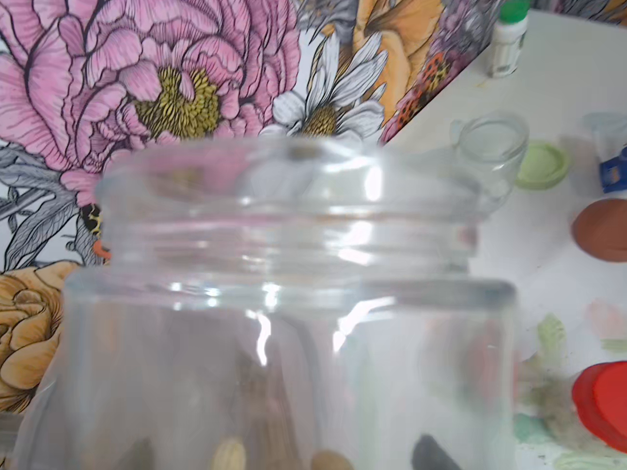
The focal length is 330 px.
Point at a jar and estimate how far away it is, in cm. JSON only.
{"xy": [621, 410], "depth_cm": 27.2}
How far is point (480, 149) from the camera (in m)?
0.428
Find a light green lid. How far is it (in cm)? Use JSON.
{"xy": [544, 168], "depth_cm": 51.0}
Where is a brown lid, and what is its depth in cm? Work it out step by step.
Pixel: (605, 237)
Opposite edges: (613, 198), (613, 261)
Apparent size = 261 - 198 = 63 px
Real size ~ 8.5 cm
Distance = focal length * real size / apparent size = 330 * 8.5 / 63 = 44.5 cm
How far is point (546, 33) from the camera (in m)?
0.623
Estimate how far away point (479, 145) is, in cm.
43.6
